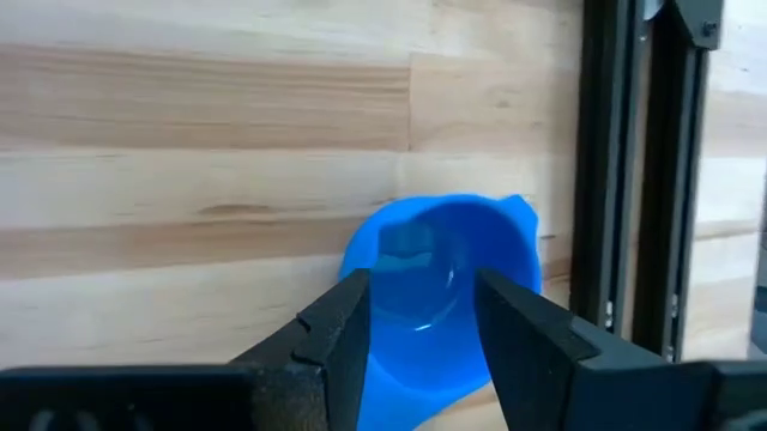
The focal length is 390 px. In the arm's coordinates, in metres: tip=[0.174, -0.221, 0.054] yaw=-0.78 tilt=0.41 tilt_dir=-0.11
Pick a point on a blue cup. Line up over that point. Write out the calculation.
Blue cup: at (442, 284)
Spot straight below the gripper: (362, 242)
Gap right in the picture ≈ 0.035 m
Gap up in the picture ≈ -0.019 m
Picture right, in the arm's axes = (cos(yaw), sin(yaw)) = (cos(-0.78), sin(-0.78)) = (0.711, -0.703)
Picture up, in the arm's axes = (-sin(yaw), cos(yaw)) = (0.703, 0.711)
Move = gap right × picture right + gap up × picture up = 0.035 × (0.711, -0.703) + (-0.019) × (0.703, 0.711) = (0.012, -0.038) m
Goal = tip + move = (0.174, -0.221) + (0.012, -0.038) = (0.186, -0.259) m
Length of the move = √(0.012² + (-0.038)²) = 0.040 m
Lined up already (within 0.02 m)? 0.040 ≥ 0.02, so no
